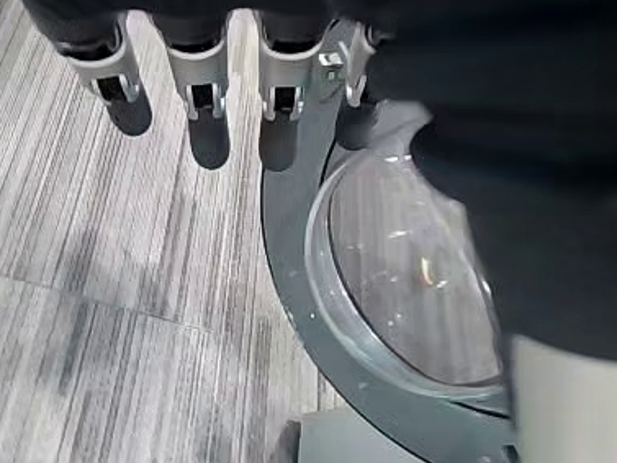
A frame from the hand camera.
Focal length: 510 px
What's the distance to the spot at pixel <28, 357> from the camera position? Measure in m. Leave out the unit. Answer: 0.547
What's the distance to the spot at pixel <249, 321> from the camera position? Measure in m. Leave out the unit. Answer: 0.776
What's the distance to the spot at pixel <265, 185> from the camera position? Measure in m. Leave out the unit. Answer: 0.539
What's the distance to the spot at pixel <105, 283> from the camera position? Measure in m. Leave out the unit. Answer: 0.641
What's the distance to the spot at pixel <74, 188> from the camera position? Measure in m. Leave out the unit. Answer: 0.660
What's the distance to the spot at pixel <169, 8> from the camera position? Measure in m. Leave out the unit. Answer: 0.072
